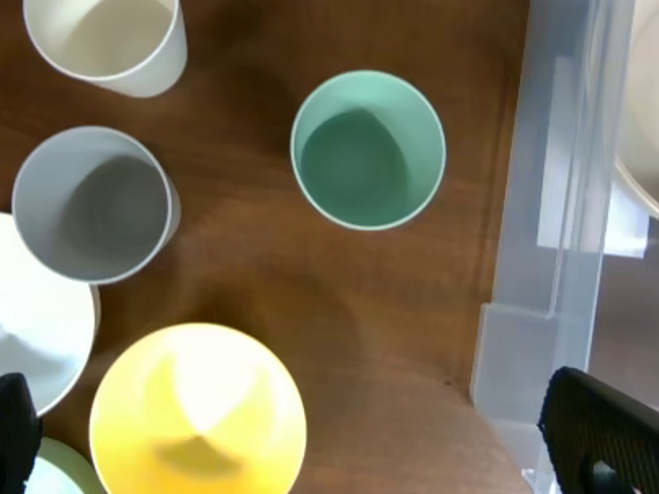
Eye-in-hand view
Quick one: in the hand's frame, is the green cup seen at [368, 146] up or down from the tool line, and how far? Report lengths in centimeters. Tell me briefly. It's 3.8cm down in the gripper's frame.
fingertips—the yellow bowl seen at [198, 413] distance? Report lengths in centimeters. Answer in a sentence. The yellow bowl seen at [198, 413] lies roughly 26.6cm from the fingertips.
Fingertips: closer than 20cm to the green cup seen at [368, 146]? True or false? False
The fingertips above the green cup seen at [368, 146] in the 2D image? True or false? False.
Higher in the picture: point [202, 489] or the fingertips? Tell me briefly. In the picture, the fingertips appear higher than point [202, 489].
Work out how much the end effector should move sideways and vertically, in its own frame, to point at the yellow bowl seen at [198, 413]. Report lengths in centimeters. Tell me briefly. It's 6.1cm left and 19.0cm down.
